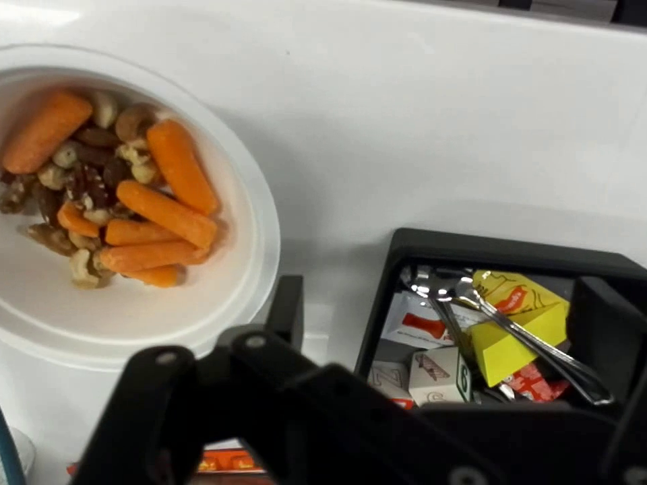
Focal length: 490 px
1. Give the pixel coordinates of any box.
(x=499, y=252)
